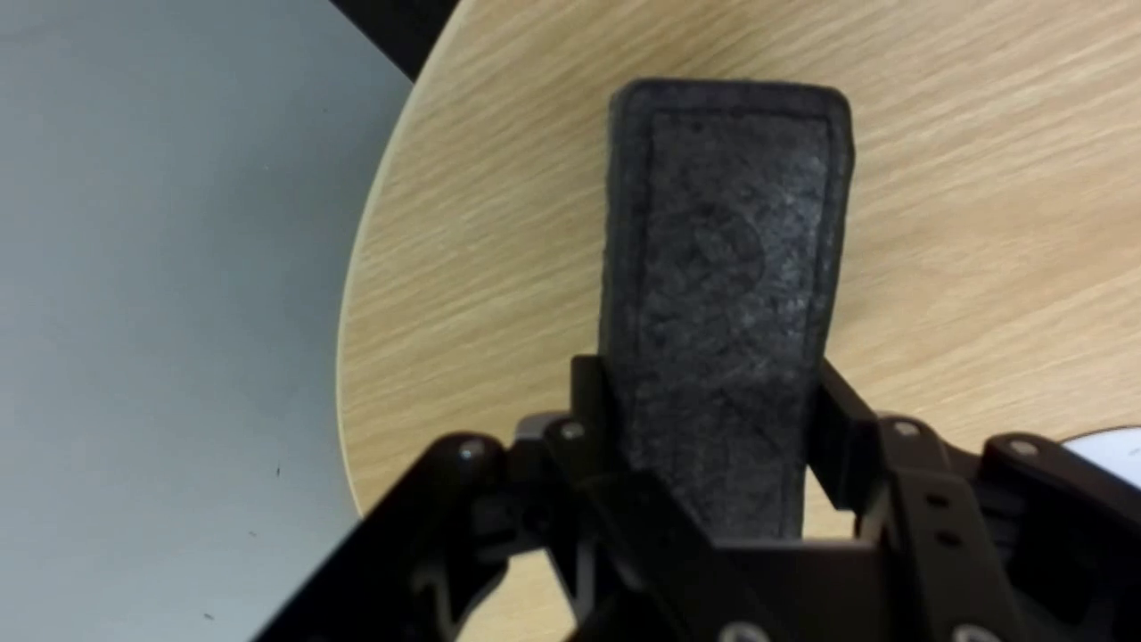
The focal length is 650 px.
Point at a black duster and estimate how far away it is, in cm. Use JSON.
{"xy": [726, 267], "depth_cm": 14.0}
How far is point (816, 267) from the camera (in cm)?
14.1
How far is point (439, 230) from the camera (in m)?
0.203
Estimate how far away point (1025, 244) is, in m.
0.201
